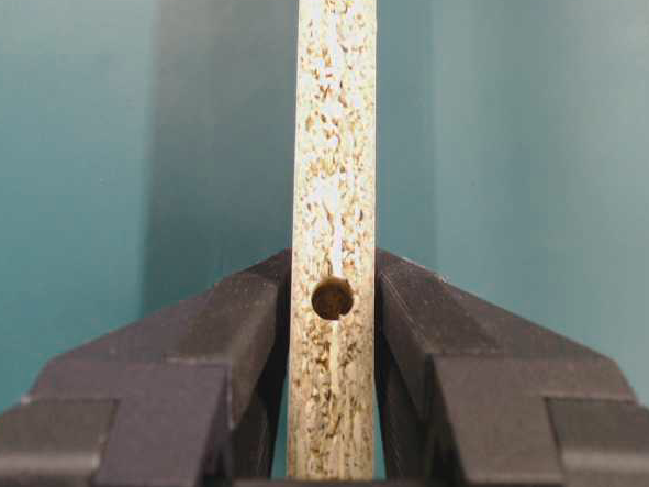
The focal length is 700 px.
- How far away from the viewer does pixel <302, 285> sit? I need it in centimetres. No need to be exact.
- 13 centimetres
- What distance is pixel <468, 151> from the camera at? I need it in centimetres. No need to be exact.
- 19 centimetres
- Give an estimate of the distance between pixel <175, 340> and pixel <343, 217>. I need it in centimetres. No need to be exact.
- 5 centimetres
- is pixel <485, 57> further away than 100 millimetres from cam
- Yes
